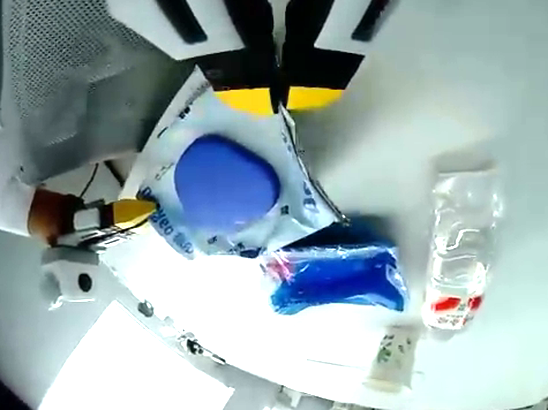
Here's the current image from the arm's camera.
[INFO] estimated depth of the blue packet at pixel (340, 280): 195mm
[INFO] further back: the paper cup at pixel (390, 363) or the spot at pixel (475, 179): the paper cup at pixel (390, 363)
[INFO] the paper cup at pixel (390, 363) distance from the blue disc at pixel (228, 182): 270mm
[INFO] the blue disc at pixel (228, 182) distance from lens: 176mm
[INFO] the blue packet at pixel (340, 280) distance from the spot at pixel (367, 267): 26mm
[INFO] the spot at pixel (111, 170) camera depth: 2124mm
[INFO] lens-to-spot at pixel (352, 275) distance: 191mm
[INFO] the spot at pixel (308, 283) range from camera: 209mm
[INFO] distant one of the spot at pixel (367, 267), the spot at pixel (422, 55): the spot at pixel (367, 267)
